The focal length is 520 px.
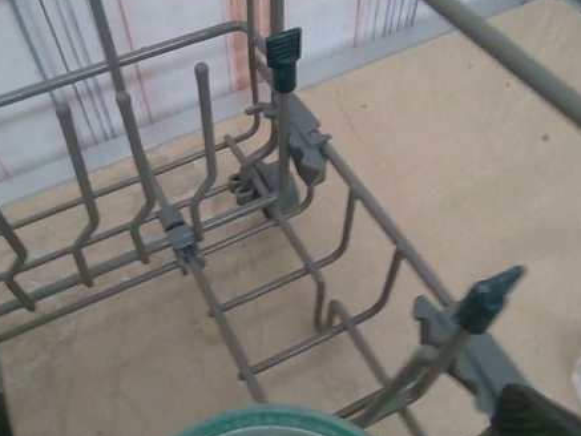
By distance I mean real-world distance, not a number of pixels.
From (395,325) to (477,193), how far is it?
0.324 ft

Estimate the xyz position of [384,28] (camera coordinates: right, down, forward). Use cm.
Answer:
(7.3, -14.8, 41.8)

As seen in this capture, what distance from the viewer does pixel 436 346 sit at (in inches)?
6.14

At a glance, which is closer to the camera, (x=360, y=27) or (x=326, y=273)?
(x=326, y=273)

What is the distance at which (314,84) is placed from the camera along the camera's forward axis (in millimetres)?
380

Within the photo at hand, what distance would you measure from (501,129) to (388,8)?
141 millimetres

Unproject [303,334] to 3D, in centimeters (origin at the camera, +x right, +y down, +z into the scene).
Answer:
(0.6, 5.5, 24.4)

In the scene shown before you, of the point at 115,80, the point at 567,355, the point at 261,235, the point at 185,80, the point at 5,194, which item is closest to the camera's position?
the point at 115,80

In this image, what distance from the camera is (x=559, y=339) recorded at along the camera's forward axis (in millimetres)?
246

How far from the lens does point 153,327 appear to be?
9.57 inches

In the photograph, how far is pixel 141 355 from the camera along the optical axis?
0.23 m

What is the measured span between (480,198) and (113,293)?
203mm

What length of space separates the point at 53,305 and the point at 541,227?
0.26 metres

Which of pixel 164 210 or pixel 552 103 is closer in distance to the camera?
pixel 552 103

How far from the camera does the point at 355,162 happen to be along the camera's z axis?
0.31 m

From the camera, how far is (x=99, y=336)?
239 mm

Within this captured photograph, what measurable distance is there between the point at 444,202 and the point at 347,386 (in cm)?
12.1

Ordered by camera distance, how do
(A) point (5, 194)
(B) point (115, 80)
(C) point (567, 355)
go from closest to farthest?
(B) point (115, 80), (C) point (567, 355), (A) point (5, 194)

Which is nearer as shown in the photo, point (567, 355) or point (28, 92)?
point (28, 92)

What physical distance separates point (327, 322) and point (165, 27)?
20.6 centimetres

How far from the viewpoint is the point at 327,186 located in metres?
0.30

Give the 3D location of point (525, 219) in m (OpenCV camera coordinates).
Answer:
(0.125, 0.001, 0.289)

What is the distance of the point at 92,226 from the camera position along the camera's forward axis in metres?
0.19
